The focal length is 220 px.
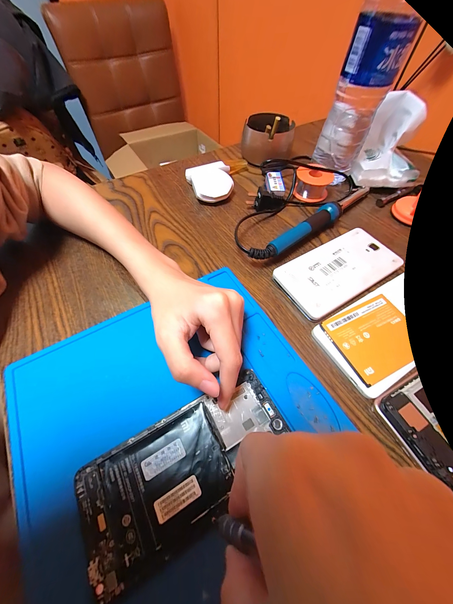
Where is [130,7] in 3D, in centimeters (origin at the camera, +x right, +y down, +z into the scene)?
(-30.3, -92.7, 69.8)

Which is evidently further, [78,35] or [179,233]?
[78,35]

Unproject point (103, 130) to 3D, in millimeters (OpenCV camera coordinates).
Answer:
(-496, -690, 892)

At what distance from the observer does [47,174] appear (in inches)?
10.19

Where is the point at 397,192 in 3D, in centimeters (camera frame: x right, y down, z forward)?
(25.7, -16.4, 33.4)

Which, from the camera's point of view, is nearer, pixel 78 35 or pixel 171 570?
pixel 171 570

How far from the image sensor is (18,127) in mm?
590

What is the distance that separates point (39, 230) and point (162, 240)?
0.650ft

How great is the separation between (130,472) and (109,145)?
115.6 cm

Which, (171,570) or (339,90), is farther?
(339,90)

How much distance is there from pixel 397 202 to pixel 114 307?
0.399m

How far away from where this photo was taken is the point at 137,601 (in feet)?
0.417

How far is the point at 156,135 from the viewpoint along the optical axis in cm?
82.3

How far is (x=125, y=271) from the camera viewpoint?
258mm

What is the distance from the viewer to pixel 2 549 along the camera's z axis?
0.180 meters

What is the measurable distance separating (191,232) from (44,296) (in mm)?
181

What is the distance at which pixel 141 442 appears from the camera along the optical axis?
16.3 centimetres

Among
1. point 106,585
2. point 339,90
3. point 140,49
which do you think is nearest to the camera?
point 106,585

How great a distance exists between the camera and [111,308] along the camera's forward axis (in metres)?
0.231

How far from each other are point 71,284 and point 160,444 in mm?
195

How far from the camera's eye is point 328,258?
25.5 cm

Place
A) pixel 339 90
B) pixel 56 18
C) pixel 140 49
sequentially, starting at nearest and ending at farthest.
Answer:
pixel 339 90, pixel 56 18, pixel 140 49

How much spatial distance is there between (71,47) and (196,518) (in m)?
1.209
